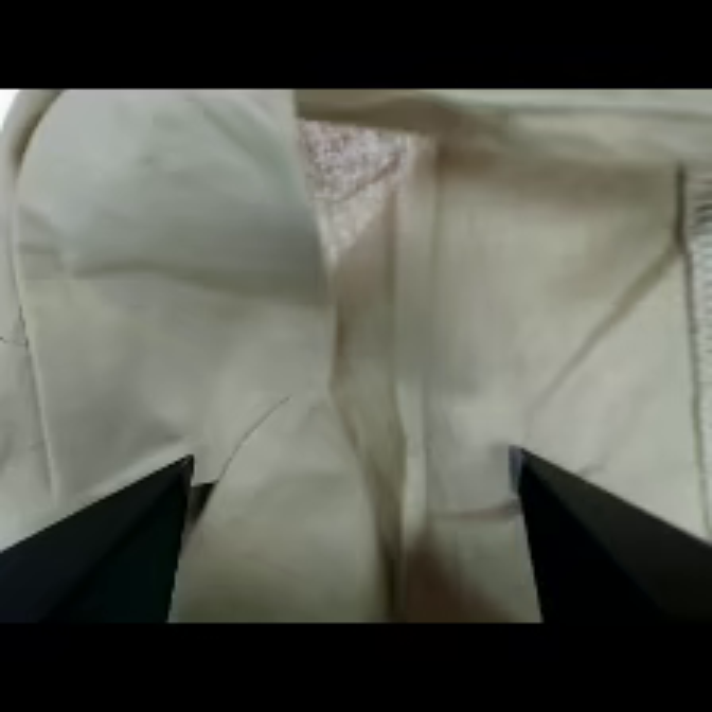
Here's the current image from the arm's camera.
camera range to pixel column 503, row 281: 19.2 cm
pixel column 494, row 265 distance from viewpoint: 19.1 cm
d(pixel column 503, row 201, pixel column 589, row 303): 3.4 cm
measured depth of pixel column 589, row 303: 19.2 cm
camera range to pixel column 615, row 281: 18.9 cm
distance pixel column 465, row 214 to pixel column 615, row 281: 4.1 cm
depth of pixel column 465, row 214: 18.8 cm
depth of pixel column 503, row 201: 18.6 cm
